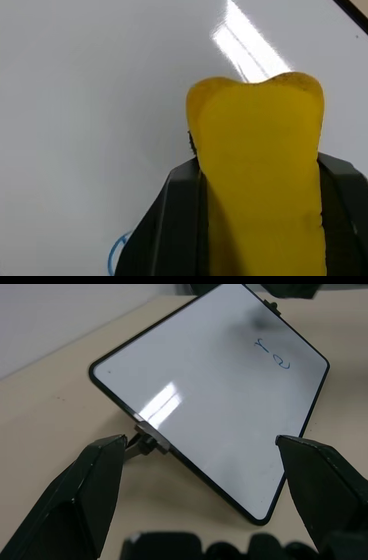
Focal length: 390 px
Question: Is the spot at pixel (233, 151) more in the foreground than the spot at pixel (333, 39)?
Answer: Yep.

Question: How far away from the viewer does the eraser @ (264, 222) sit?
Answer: 80 mm.

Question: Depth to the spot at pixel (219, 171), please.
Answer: 84 mm.

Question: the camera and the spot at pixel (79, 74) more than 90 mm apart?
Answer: Yep.

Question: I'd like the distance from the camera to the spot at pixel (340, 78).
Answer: 156 mm.

